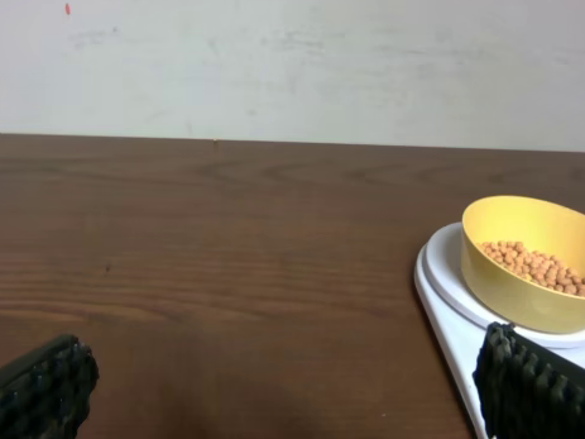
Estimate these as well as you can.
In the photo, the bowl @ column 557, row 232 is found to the right of the gripper.
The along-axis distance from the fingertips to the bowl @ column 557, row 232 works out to 223 mm.
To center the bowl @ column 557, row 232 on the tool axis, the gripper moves 222 mm to the right and 90 mm down.
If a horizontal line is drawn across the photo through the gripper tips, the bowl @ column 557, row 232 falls above it.
